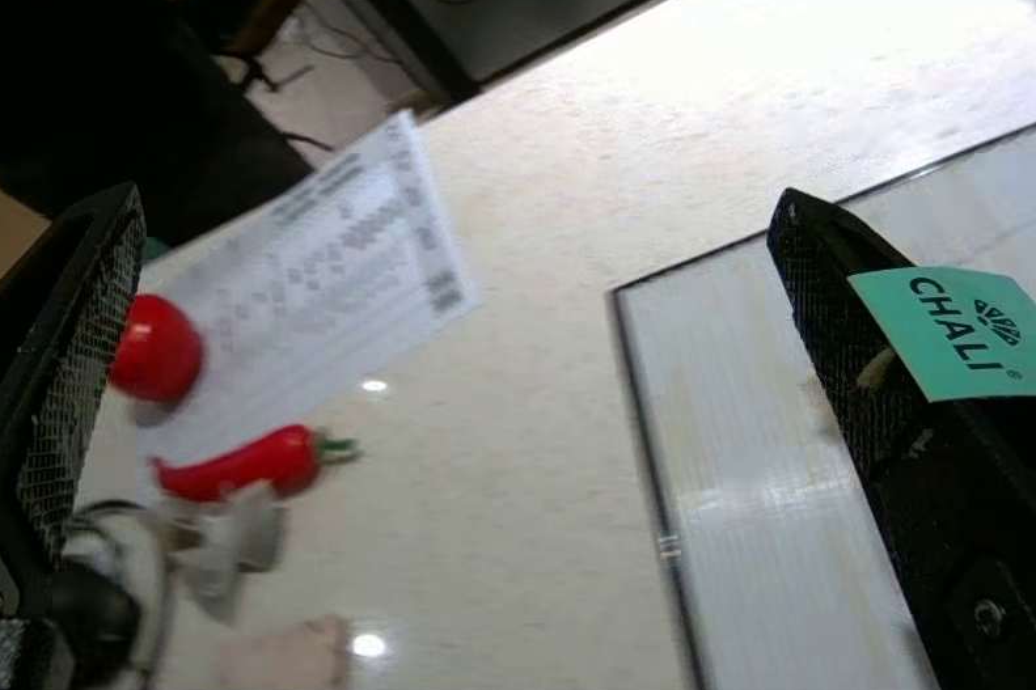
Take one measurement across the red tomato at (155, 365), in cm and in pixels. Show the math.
True span: about 6.9 cm
Endpoints: (145, 398), (175, 306)
Span in pixels = sqrt((175 - 145)^2 + (398 - 306)^2) = 97 px
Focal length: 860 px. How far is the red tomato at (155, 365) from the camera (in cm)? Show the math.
Depth = focal length * true span / span in pixels = 860 * 6.9 / 97 = 61.2 cm
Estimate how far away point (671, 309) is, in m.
0.240
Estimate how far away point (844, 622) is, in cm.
17.9
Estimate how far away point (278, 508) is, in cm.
50.5
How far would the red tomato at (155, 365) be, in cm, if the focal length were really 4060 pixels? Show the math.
Depth = focal length * true span / span in pixels = 4060 * 6.9 / 97 = 288.8 cm
